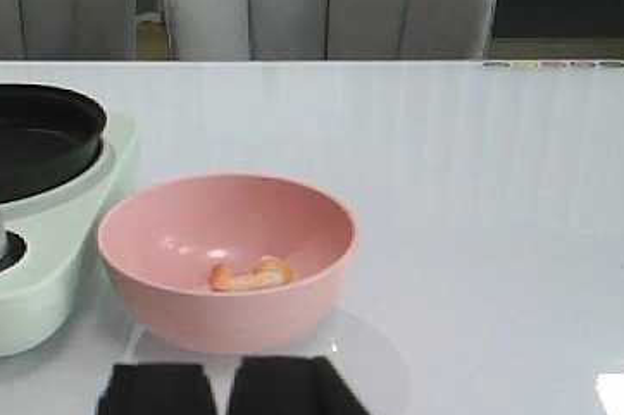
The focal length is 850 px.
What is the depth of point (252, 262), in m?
0.476
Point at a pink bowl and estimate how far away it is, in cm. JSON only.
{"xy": [162, 238], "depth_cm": 47.1}
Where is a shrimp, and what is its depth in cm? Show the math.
Position in the image: (269, 272)
Opposite edges: (211, 280), (292, 268)
Span in the image = sqrt((292 - 211)^2 + (280 - 268)^2) = 82 px
Real span ≈ 4.4 cm
Depth = focal length * real span / span in the image = 850 * 4.4 / 82 = 45.6 cm
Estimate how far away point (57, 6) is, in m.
1.765
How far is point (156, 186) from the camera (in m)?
0.473
